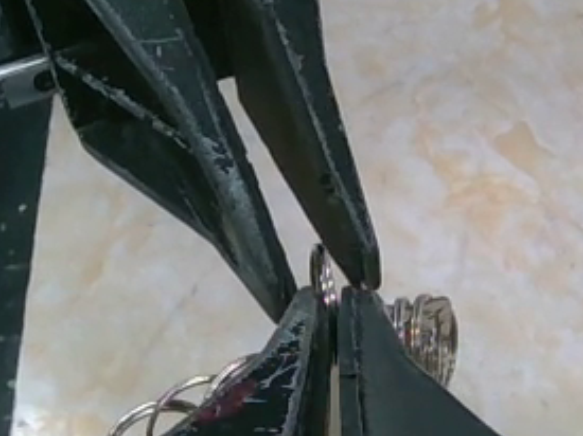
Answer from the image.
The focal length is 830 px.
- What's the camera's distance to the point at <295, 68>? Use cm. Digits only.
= 15.5
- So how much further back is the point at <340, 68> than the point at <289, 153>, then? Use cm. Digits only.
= 29.4
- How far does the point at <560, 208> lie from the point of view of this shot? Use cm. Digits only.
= 40.7
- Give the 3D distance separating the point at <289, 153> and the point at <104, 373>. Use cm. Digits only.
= 19.9
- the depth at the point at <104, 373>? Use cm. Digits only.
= 34.1
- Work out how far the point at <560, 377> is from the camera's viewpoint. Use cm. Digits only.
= 34.7
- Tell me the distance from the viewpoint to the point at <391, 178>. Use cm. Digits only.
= 41.4
